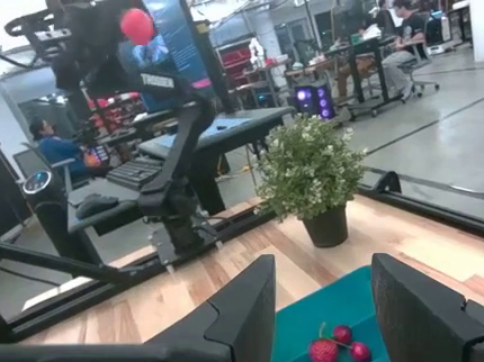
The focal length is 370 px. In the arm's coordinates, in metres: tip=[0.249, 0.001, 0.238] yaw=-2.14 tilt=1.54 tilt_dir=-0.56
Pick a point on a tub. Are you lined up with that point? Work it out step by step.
Tub: at (324, 335)
Where the gripper would land if lowered straight down: below the image
Offset right in the image ≈ -0.032 m
Offset up in the image ≈ 0.245 m
Image right, in the arm's axes = (cos(yaw), sin(yaw)) = (cos(-2.14), sin(-2.14)) = (-0.539, -0.842)
Image up, in the arm's axes = (-sin(yaw), cos(yaw)) = (0.842, -0.539)
Move = offset right × image right + offset up × image up = -0.032 × (-0.539, -0.842) + 0.245 × (0.842, -0.539) = (0.224, -0.105) m
Target = tip + move = (0.249, 0.001) + (0.224, -0.105) = (0.473, -0.104) m
Length of the move = √(0.224² + (-0.105)²) = 0.247 m
Lined up (within 0.02 m)? 0.247 ≥ 0.02, so no
